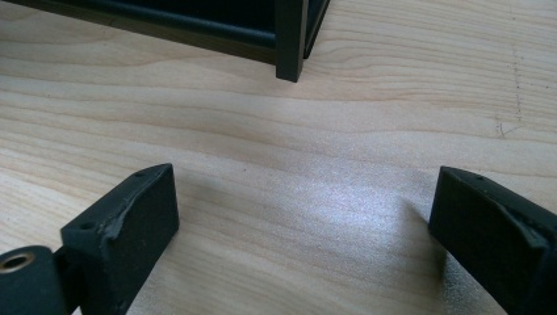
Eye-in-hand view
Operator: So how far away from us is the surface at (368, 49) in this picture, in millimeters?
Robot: 177 mm
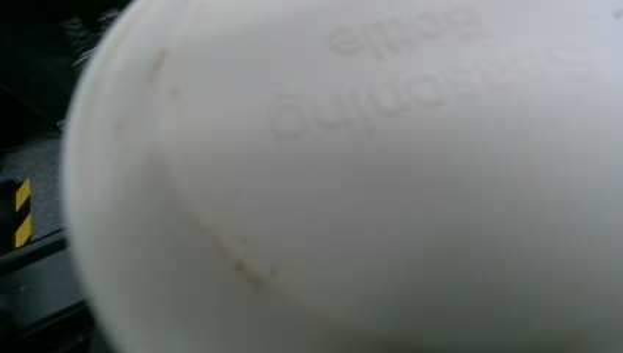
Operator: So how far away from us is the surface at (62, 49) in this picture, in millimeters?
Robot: 2105 mm
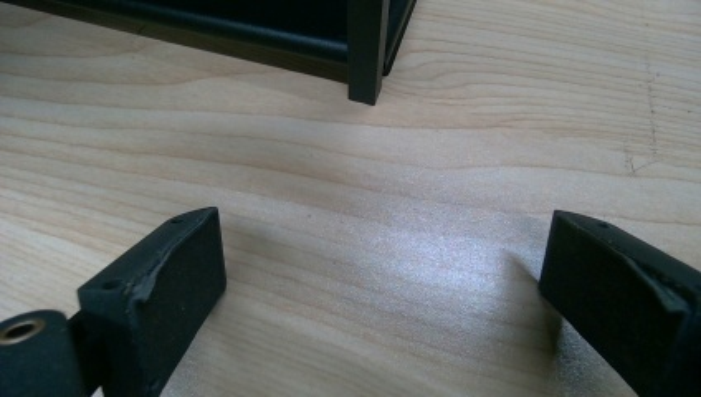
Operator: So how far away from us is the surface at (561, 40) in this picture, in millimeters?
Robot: 180 mm
